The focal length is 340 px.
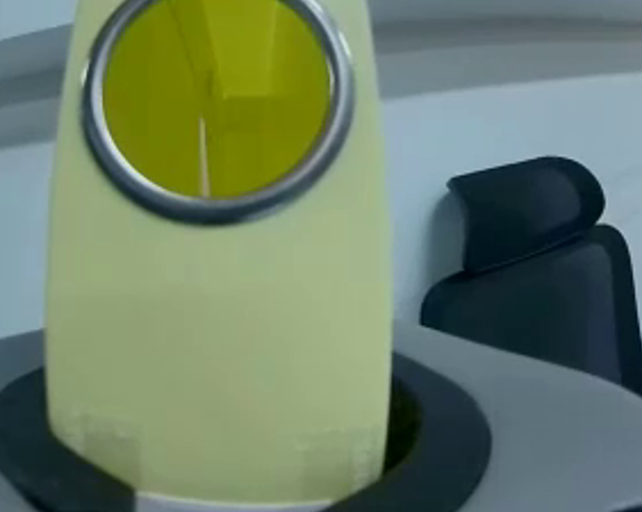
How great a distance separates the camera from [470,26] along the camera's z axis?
0.648 meters

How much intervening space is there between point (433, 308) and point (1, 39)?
0.829m

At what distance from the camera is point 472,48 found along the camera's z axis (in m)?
0.654

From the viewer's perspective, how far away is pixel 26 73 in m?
0.459

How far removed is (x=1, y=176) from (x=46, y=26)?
336mm

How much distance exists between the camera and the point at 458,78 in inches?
25.69

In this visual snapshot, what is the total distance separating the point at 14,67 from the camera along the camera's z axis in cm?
42.0

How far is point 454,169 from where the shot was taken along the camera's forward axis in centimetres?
66.6

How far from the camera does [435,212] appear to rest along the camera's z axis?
2.185 feet

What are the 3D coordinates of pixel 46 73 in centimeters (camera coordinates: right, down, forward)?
(-54.8, -33.3, 47.8)

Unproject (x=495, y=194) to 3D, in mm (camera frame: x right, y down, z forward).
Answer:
(304, -90, 588)

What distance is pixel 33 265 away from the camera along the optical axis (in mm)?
529

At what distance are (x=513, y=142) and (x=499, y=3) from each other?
0.294m

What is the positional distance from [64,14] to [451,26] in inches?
30.57

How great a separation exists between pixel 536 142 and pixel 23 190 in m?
1.077

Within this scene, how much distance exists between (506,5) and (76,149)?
2.830 feet

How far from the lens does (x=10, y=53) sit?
1.215ft

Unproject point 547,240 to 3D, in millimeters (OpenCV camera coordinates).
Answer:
(415, -6, 618)
